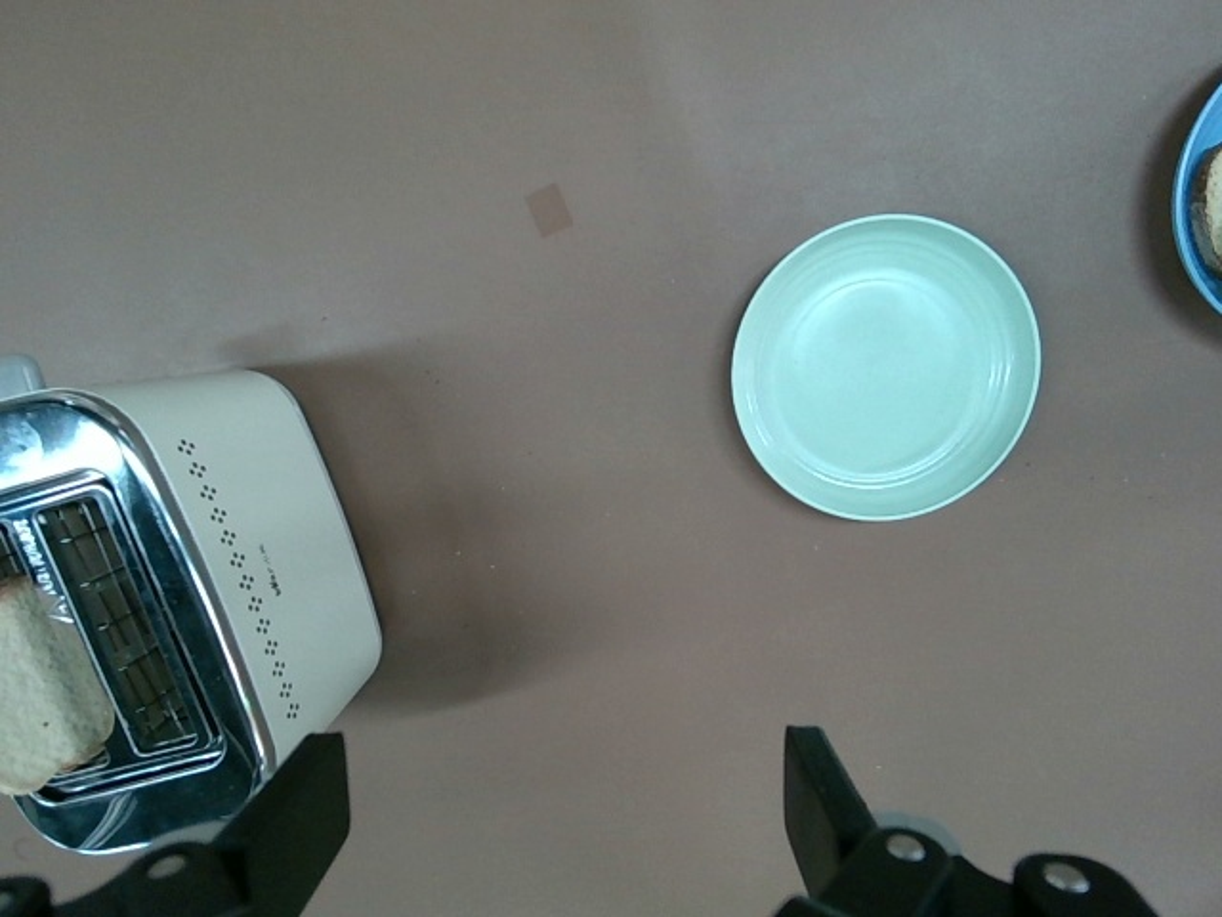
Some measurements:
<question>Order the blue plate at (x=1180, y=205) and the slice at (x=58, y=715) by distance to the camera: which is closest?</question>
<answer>The slice.</answer>
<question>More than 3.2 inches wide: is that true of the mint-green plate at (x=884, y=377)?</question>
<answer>Yes.</answer>
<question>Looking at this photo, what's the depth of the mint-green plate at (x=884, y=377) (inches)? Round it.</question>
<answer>20 inches.</answer>
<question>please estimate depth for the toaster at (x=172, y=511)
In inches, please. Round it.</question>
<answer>14 inches.</answer>
